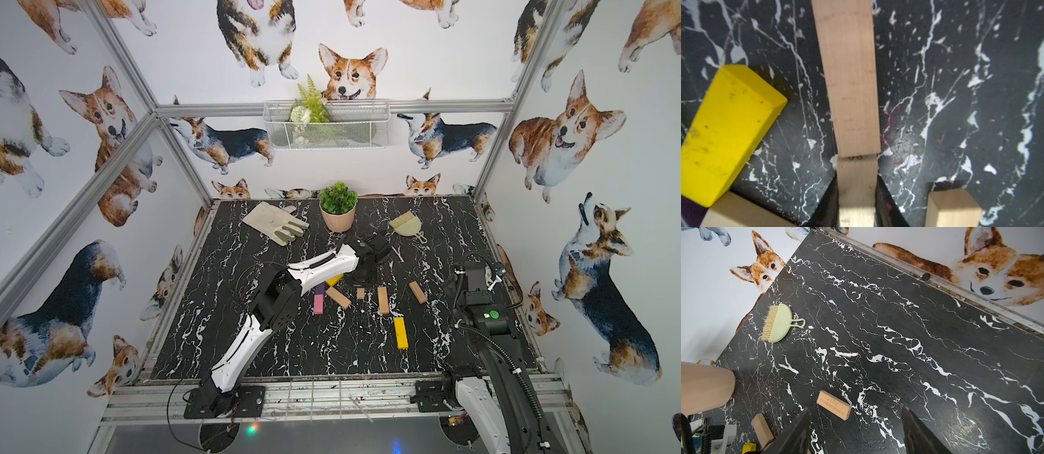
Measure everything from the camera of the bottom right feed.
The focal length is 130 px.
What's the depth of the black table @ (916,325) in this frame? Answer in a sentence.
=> The range from the camera to the black table @ (916,325) is 25.1 centimetres.
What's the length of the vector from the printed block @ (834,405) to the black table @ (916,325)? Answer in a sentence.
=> Between the printed block @ (834,405) and the black table @ (916,325), the distance is 22.5 centimetres.
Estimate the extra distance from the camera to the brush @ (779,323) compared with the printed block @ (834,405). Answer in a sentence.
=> The depth of the brush @ (779,323) minus the depth of the printed block @ (834,405) comes out to 12.7 centimetres.
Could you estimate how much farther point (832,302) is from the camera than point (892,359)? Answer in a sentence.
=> From the viewpoint, point (832,302) is farther than point (892,359) by approximately 8.8 centimetres.
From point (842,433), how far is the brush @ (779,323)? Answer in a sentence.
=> A string stretched from point (842,433) to the brush @ (779,323) would measure 33.4 centimetres.
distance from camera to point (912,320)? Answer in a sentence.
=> Looking through the camera, point (912,320) is about 25.6 centimetres away.
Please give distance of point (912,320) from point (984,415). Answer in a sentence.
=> A string stretched from point (912,320) to point (984,415) would measure 17.5 centimetres.
